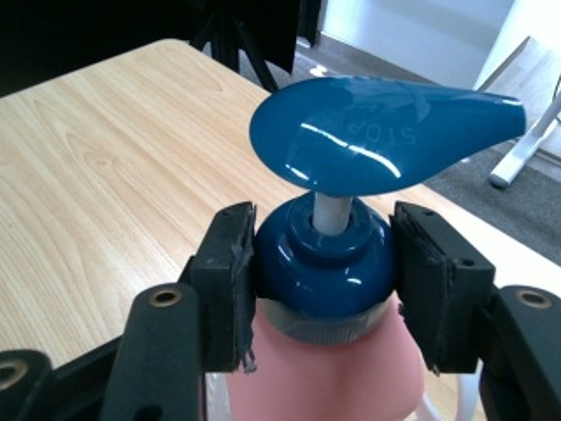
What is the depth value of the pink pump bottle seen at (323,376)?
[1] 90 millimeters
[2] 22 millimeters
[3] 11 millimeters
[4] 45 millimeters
1
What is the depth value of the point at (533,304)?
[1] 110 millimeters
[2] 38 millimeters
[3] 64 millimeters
3
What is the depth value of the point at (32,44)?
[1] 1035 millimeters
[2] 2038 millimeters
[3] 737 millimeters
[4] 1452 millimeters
1
